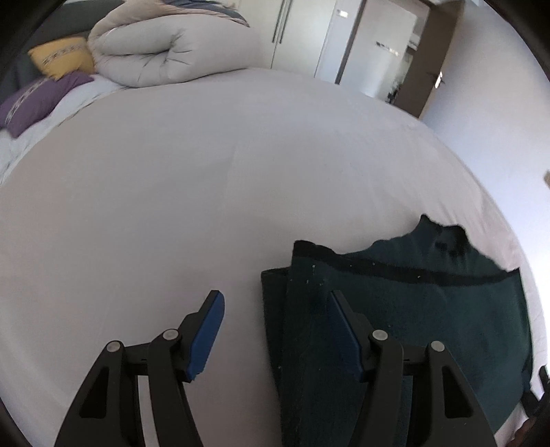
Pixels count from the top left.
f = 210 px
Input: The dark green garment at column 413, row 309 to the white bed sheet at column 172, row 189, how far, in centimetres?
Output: 23.6 centimetres
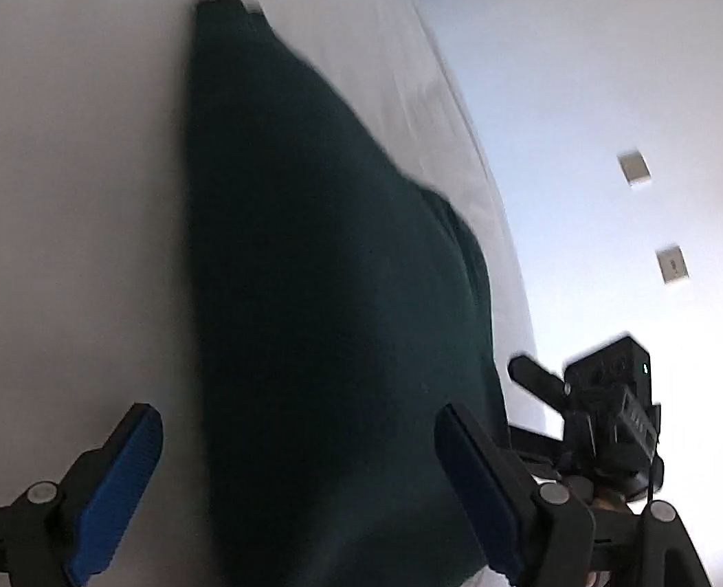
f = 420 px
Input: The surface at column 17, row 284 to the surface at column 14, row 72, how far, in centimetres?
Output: 8.7 centimetres
